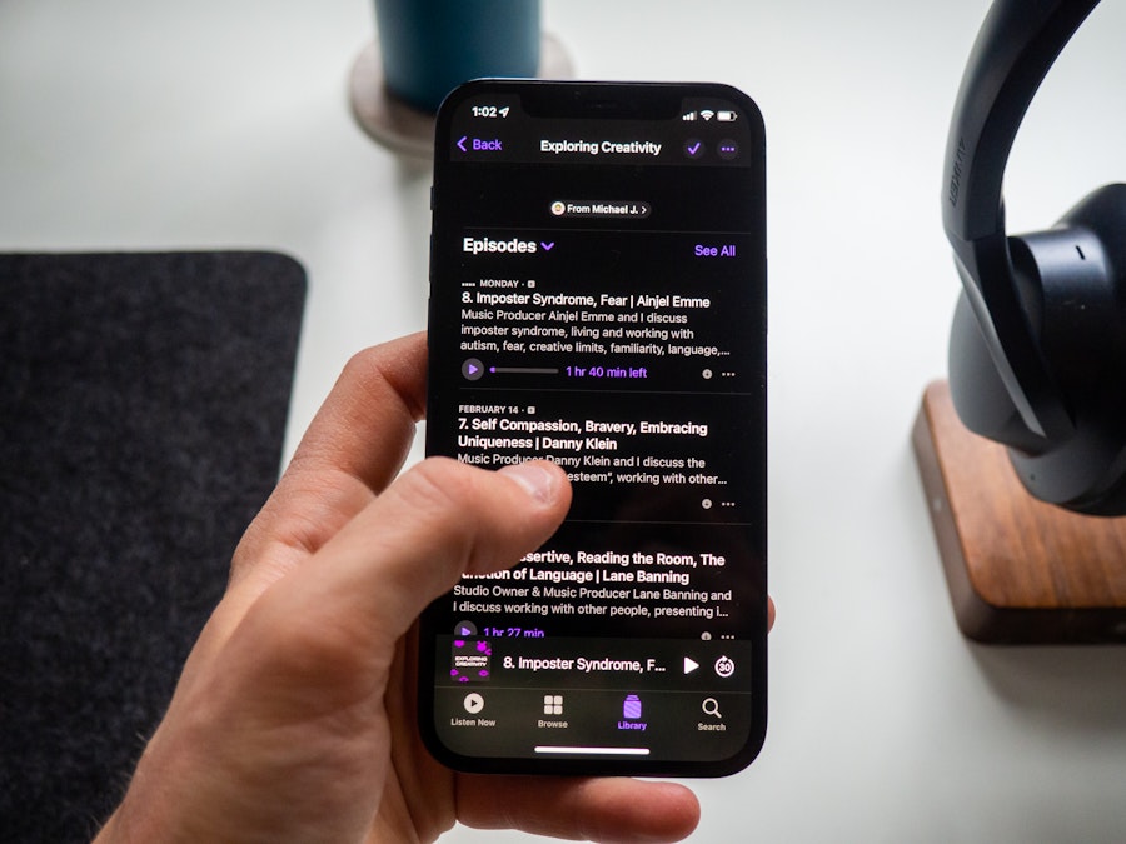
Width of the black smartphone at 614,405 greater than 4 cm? yes
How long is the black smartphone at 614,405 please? 14.5 cm
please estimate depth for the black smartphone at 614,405 33.7 cm
